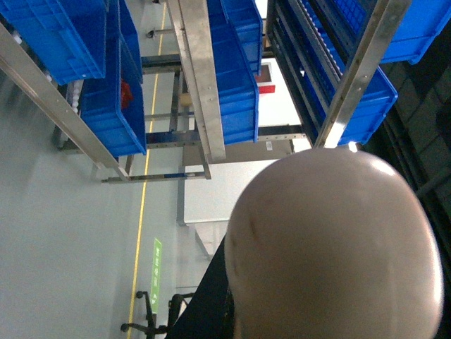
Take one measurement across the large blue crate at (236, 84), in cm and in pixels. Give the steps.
Actual span ≈ 51.3 cm
Edges: (229, 25), (244, 141)
Apparent span = √((244 − 229)² + (141 − 25)²) = 117 px
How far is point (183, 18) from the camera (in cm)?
73.3
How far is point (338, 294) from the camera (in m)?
0.062
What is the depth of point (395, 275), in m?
0.062
